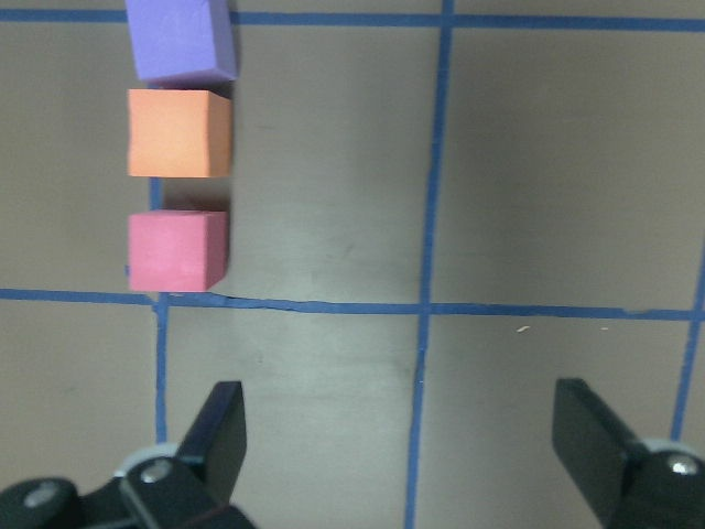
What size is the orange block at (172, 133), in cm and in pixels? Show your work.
Actual span ≈ 7.8 cm
Edge pixels: (130, 133), (231, 133)
Apparent span = 231 - 130 = 101 px
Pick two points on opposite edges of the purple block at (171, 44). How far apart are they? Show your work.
Actual span ≈ 7.2 cm
Edge pixels: (132, 44), (232, 44)
Apparent span = 232 - 132 = 100 px
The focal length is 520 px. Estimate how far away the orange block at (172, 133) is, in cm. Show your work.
Depth = focal length · actual span / apparent span = 520 · 7.8 / 101 = 40.2 cm
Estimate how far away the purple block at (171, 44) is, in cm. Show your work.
Depth = focal length · actual span / apparent span = 520 · 7.2 / 100 = 37.4 cm
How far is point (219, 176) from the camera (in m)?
0.415
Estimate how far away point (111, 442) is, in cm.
49.1
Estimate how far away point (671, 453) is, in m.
0.102
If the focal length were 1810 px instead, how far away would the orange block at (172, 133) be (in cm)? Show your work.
Depth = focal length · actual span / apparent span = 1810 · 7.8 / 101 = 139.8 cm
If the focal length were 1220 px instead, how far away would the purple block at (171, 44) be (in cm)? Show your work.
Depth = focal length · actual span / apparent span = 1220 · 7.2 / 100 = 87.8 cm
